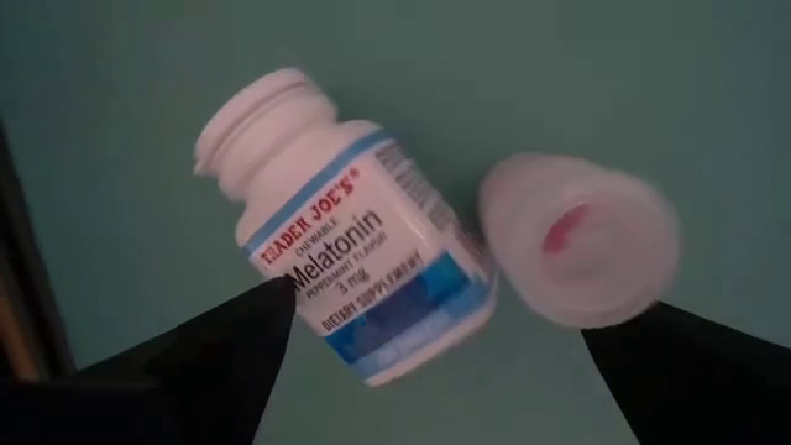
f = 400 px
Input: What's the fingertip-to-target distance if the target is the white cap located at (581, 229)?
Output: 4.3 cm
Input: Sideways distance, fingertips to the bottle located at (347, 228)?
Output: Left by 2.3 cm
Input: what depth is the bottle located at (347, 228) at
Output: 10.3 cm
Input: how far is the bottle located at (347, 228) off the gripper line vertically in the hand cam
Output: Up by 2.0 cm
